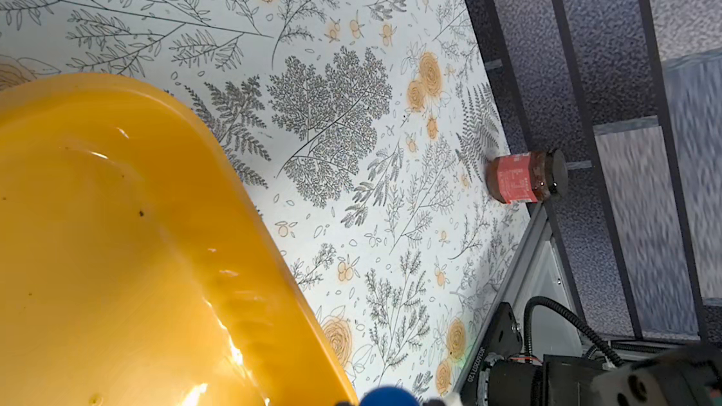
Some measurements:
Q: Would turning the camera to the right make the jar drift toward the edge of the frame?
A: no
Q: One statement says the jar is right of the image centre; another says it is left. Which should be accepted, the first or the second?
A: the first
